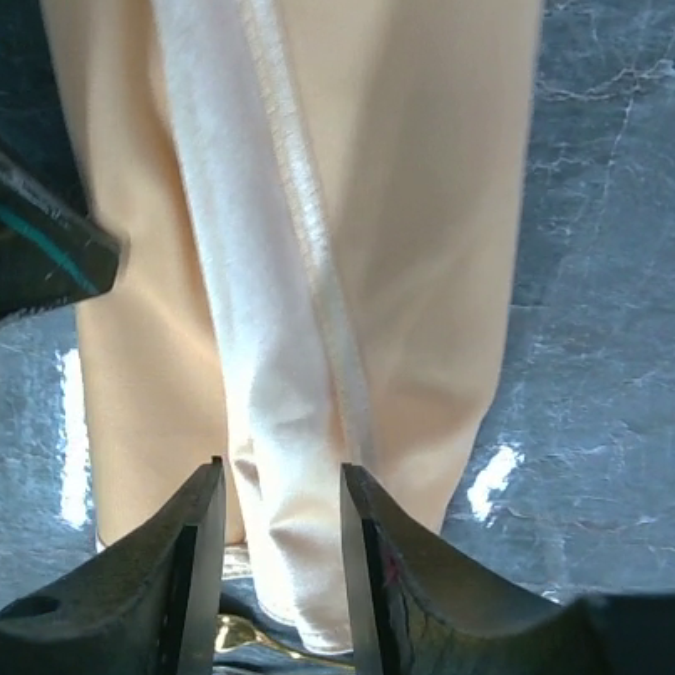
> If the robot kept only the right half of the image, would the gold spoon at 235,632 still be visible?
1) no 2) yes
1)
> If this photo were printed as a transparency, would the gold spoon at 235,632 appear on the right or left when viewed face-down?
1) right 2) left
1)
